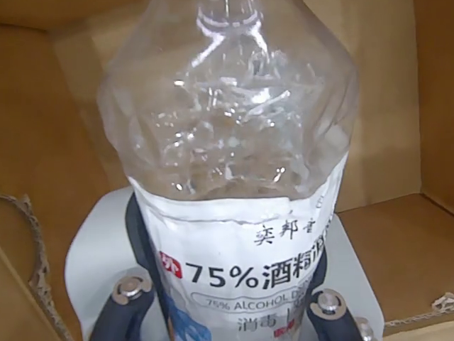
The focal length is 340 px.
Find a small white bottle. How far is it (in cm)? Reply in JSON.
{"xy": [229, 96], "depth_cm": 7.0}
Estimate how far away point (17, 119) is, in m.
0.207
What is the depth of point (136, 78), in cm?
7.2
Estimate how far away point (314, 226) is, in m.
0.091
